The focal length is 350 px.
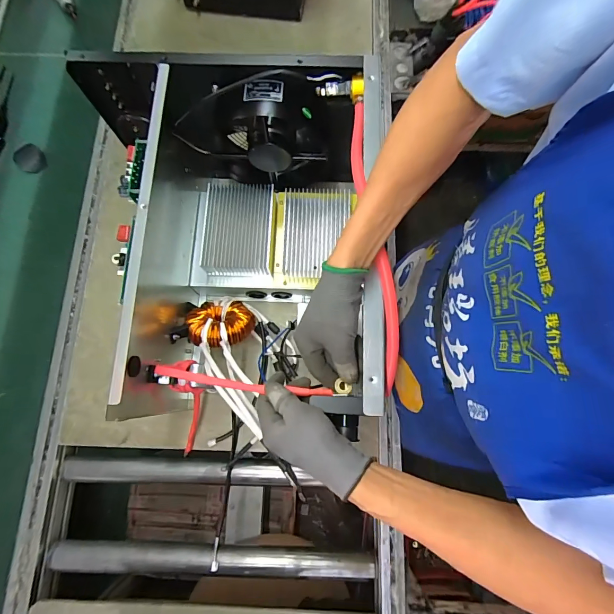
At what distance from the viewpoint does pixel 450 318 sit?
0.353m

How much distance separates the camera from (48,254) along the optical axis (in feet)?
2.576

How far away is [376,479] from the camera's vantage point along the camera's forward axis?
1.181 ft

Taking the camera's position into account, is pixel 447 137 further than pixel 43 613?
No

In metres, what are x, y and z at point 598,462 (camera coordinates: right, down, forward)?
(0.170, 0.090, 0.207)

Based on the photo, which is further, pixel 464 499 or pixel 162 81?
pixel 162 81

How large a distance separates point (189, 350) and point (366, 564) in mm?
505

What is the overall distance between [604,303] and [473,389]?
0.466 feet

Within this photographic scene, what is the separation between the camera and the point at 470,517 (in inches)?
13.11

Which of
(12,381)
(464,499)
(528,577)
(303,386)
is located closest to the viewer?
(528,577)

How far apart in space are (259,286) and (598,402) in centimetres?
53.8

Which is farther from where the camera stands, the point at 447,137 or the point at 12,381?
the point at 12,381

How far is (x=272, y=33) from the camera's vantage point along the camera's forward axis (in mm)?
855

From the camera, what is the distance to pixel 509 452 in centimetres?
27.9

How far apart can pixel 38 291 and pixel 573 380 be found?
92.0cm

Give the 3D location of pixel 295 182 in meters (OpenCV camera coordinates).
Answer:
(-0.025, -0.270, 0.766)

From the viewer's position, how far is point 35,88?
92.8 cm

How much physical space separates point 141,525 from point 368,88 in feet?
3.923

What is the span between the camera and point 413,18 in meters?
0.897

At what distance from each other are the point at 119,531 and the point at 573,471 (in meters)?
1.596

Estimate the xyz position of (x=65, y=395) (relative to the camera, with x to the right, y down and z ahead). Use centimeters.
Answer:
(-46.1, 16.9, 67.8)

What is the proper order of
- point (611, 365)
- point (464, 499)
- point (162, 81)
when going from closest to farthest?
point (611, 365)
point (464, 499)
point (162, 81)

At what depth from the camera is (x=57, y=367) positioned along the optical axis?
28.03 inches
